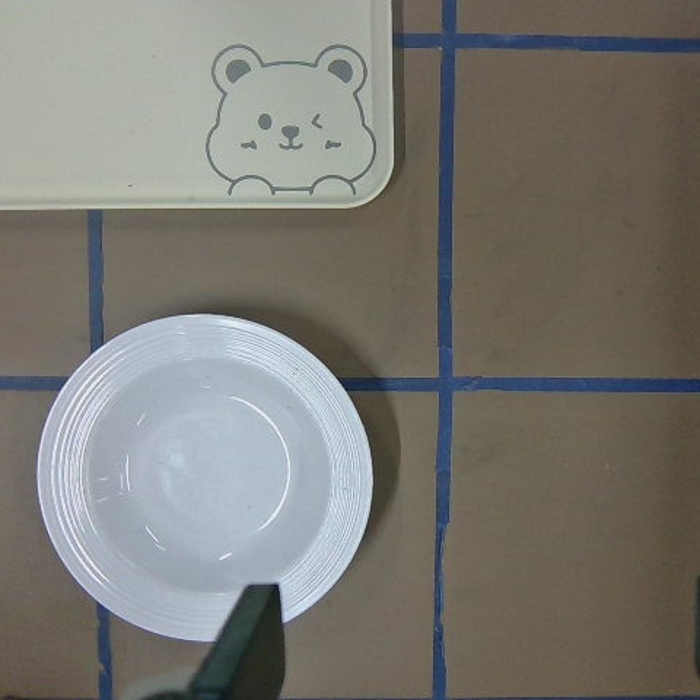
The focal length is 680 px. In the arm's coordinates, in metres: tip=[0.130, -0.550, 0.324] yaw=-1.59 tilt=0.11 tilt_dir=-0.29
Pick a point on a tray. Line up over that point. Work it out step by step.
Tray: at (121, 102)
Going straight down, the gripper lands at: (440, 426)
Error right in the picture ~ -0.215 m
Error up in the picture ~ 0.229 m
Picture right, in the arm's axes = (cos(yaw), sin(yaw)) = (cos(-1.59), sin(-1.59)) = (-0.019, -1.000)
Picture up, in the arm's axes = (-sin(yaw), cos(yaw)) = (1.000, -0.019)
Move = error right * picture right + error up * picture up = -0.215 * (-0.019, -1.000) + 0.229 * (1.000, -0.019) = (0.233, 0.211) m
Goal = tip + move = (0.130, -0.550) + (0.233, 0.211) = (0.363, -0.339) m
Distance to move = sqrt(0.233**2 + 0.211**2) = 0.314 m
Lined up to begin with (within 0.02 m)? 0.314 >= 0.02, so no
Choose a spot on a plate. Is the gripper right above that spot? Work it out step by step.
Plate: at (203, 470)
Going straight down, the gripper lands at: (440, 426)
Error right in the picture ~ -0.170 m
Error up in the picture ~ -0.027 m
Picture right, in the arm's axes = (cos(yaw), sin(yaw)) = (cos(-1.59), sin(-1.59)) = (-0.019, -1.000)
Picture up, in the arm's axes = (-sin(yaw), cos(yaw)) = (1.000, -0.019)
Move = error right * picture right + error up * picture up = -0.170 * (-0.019, -1.000) + (-0.027) * (1.000, -0.019) = (-0.024, 0.171) m
Goal = tip + move = (0.130, -0.550) + (-0.024, 0.171) = (0.106, -0.379) m
Distance to move = sqrt((-0.024)**2 + 0.171**2) = 0.173 m
Lined up (within 0.02 m)? 0.173 >= 0.02, so no
